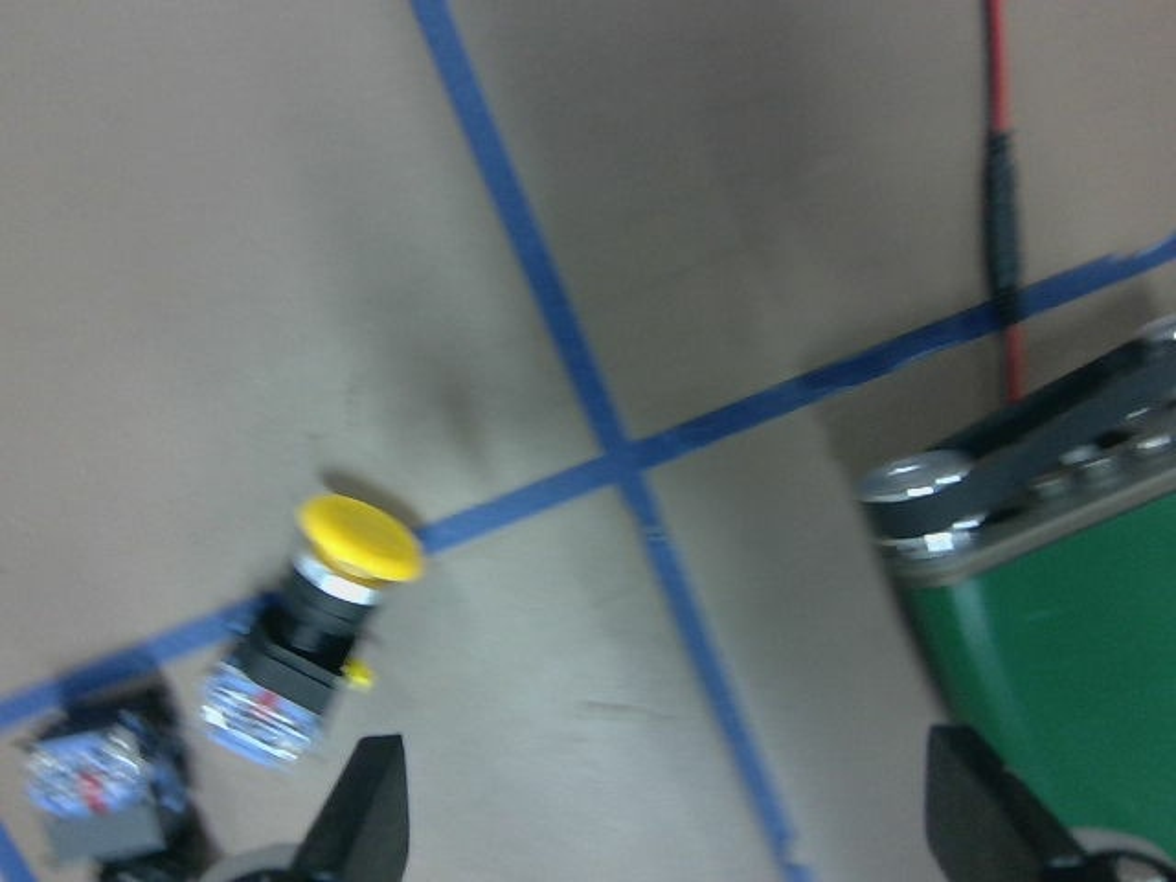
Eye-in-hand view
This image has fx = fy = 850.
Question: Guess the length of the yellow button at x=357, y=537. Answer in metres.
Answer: 0.040 meters

